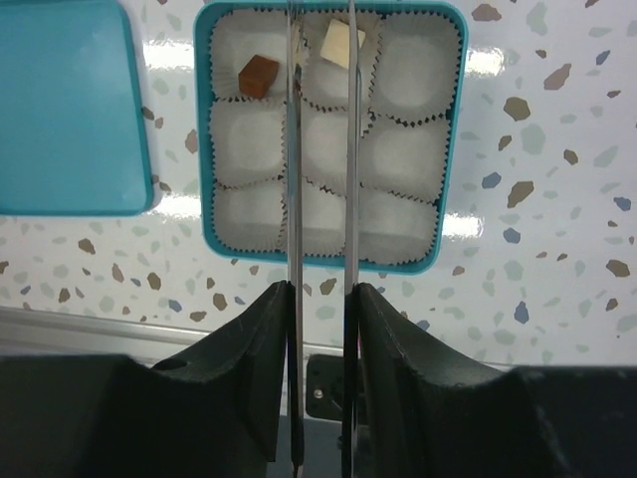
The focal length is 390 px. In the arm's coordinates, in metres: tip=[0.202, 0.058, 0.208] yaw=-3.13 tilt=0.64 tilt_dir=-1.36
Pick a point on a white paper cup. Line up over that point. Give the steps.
White paper cup: at (403, 158)
Going straight down, the gripper lands at: (358, 209)
Gap right in the image ~ 0.036 m
Gap up in the image ~ 0.044 m
Image right, in the arm's axes = (cos(yaw), sin(yaw)) = (cos(-3.13), sin(-3.13)) = (-1.000, -0.012)
Image up, in the arm's axes = (-sin(yaw), cos(yaw)) = (0.012, -1.000)
Move = gap right * image right + gap up * image up = 0.036 * (-1.000, -0.012) + 0.044 * (0.012, -1.000) = (-0.035, -0.044) m
Goal = tip + move = (0.202, 0.058) + (-0.035, -0.044) = (0.167, 0.014) m
Length of the move = sqrt((-0.035)**2 + (-0.044)**2) = 0.056 m
Lined up to begin with (within 0.02 m)? 0.056 >= 0.02, so no
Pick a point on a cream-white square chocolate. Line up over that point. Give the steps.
Cream-white square chocolate: at (334, 50)
Going straight down, the gripper lands at: (358, 209)
Gap right in the image ~ -0.019 m
Gap up in the image ~ 0.124 m
Image right, in the arm's axes = (cos(yaw), sin(yaw)) = (cos(-3.13), sin(-3.13)) = (-1.000, -0.012)
Image up, in the arm's axes = (-sin(yaw), cos(yaw)) = (0.012, -1.000)
Move = gap right * image right + gap up * image up = -0.019 * (-1.000, -0.012) + 0.124 * (0.012, -1.000) = (0.020, -0.124) m
Goal = tip + move = (0.202, 0.058) + (0.020, -0.124) = (0.222, -0.066) m
Length of the move = sqrt(0.020**2 + (-0.124)**2) = 0.126 m
Lined up to begin with (within 0.02 m)? 0.126 >= 0.02, so no
